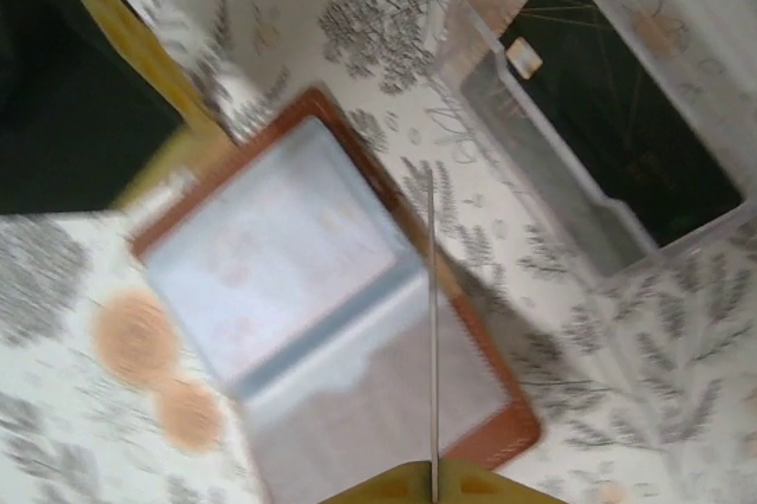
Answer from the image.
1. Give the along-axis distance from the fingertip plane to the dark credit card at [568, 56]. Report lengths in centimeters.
10.1
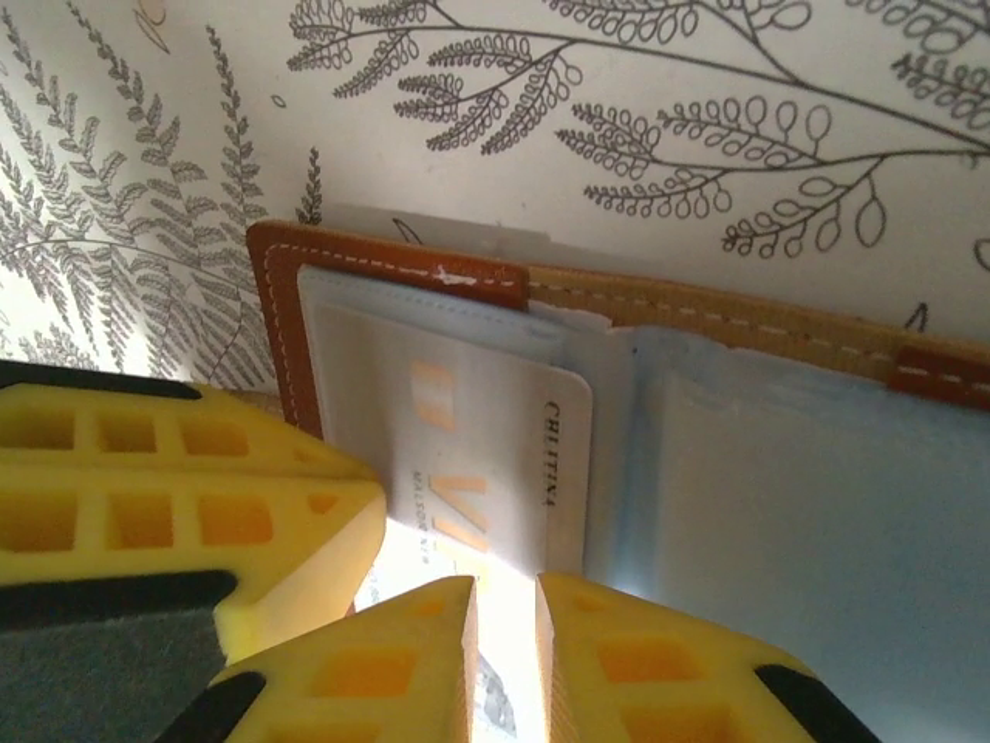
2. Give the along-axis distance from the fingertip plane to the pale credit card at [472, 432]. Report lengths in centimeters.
1.1
